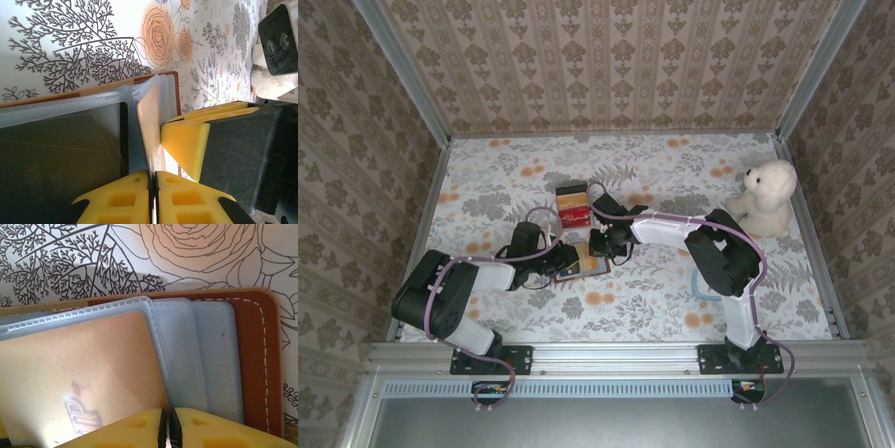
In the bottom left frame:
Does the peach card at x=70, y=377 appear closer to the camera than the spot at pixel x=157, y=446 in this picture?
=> No.
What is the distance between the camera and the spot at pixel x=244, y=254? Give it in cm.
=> ~7.1cm.
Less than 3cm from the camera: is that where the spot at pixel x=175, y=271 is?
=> No.
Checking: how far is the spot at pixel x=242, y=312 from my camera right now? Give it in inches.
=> ~3.0in.
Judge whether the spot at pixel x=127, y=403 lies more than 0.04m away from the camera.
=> Yes.
